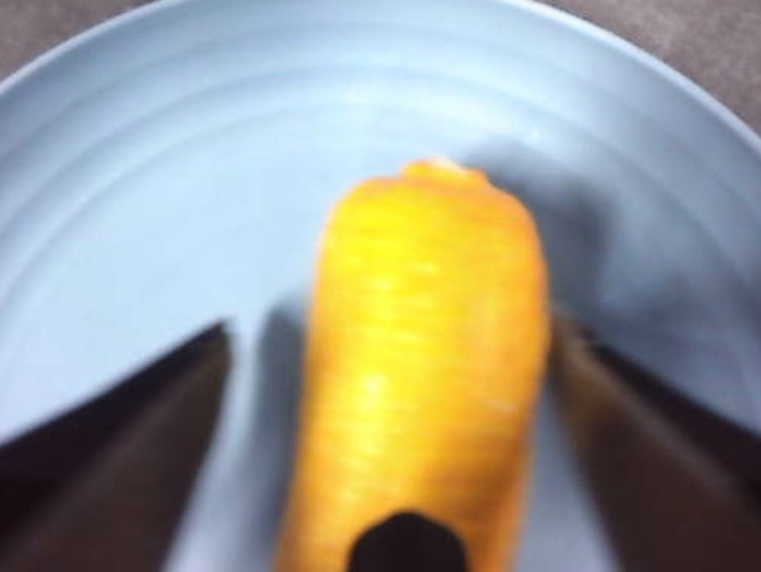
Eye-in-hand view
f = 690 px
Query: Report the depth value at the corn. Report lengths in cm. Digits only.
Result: 9.9
